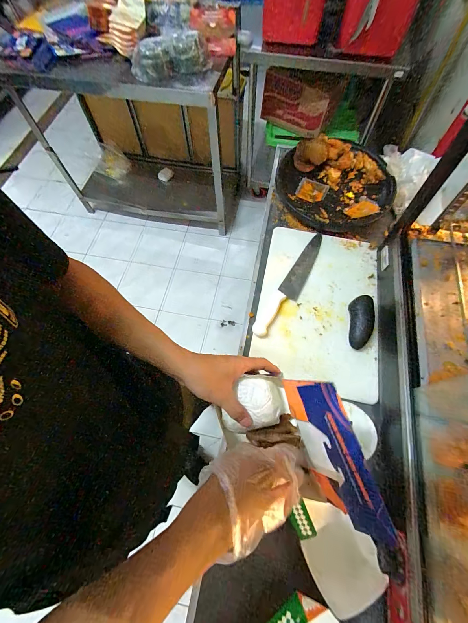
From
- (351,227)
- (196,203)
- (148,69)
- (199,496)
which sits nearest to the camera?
(199,496)

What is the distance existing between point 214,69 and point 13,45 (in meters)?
0.84

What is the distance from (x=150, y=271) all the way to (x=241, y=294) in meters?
0.65

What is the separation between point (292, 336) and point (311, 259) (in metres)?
0.23

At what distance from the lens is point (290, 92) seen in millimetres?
1344

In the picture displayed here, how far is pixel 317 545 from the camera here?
0.56 m

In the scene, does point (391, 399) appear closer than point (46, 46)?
Yes

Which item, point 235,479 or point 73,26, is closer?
point 235,479

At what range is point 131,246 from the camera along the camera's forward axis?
1853mm

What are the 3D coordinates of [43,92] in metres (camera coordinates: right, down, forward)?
(-0.862, -0.992, 1.219)

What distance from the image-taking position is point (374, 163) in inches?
33.56

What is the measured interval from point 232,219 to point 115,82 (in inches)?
35.13

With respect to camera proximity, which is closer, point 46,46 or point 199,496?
point 199,496

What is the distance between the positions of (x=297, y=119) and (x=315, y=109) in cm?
9.9

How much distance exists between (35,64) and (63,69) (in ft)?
0.43

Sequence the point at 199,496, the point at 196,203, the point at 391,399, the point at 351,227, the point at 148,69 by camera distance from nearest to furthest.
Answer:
the point at 199,496, the point at 391,399, the point at 351,227, the point at 148,69, the point at 196,203

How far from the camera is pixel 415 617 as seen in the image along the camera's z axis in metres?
0.39

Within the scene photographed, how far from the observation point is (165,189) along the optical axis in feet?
5.94

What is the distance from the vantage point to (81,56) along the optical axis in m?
1.04

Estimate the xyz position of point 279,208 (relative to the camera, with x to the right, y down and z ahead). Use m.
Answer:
(0.141, -0.318, 0.831)

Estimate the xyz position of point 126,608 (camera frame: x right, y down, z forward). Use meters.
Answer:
(-0.093, 0.257, 0.234)

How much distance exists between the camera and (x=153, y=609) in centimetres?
23.4

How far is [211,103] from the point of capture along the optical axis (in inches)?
41.68
